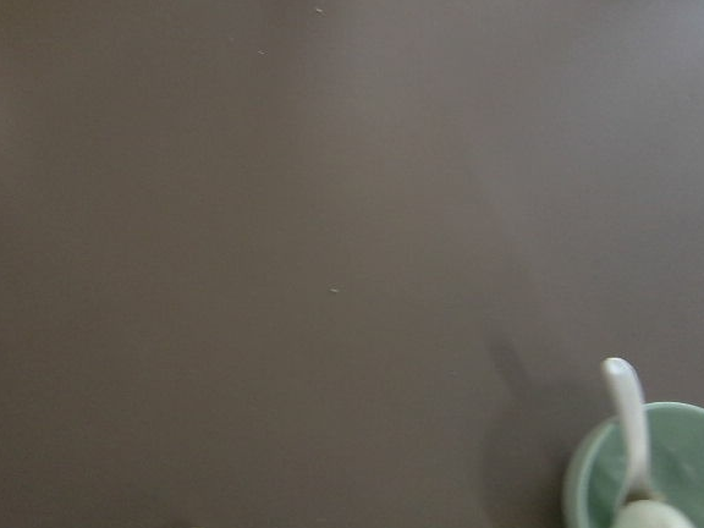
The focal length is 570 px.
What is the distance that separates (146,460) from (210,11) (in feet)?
0.996

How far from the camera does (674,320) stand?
1.387 ft

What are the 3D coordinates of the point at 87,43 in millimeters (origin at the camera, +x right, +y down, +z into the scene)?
(-178, -149, 378)

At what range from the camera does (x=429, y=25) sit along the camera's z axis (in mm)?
439

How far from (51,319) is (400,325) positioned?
0.215 m

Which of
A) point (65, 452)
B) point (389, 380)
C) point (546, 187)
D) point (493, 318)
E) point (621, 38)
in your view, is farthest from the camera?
point (621, 38)

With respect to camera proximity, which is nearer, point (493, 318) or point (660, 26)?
point (493, 318)

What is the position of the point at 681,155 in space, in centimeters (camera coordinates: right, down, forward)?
(26.6, -8.7, 46.0)

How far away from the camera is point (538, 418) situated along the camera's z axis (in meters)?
0.384

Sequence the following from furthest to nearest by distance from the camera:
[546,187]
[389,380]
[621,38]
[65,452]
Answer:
[621,38] → [546,187] → [389,380] → [65,452]

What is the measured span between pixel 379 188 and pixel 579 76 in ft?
0.656

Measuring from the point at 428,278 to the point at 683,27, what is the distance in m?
0.336

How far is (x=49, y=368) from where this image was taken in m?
0.331

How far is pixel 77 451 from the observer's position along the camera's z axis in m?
0.324

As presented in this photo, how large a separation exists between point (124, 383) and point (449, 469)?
0.208m

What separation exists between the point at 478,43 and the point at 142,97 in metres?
0.256

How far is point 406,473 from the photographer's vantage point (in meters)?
0.359

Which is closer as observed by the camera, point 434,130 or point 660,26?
point 434,130

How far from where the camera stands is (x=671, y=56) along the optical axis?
0.482 metres

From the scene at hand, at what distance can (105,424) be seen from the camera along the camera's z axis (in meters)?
0.330

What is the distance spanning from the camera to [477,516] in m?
0.361

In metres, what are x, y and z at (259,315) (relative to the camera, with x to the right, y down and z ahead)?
(-0.059, 0.033, 0.362)

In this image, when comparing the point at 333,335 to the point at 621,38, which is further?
the point at 621,38
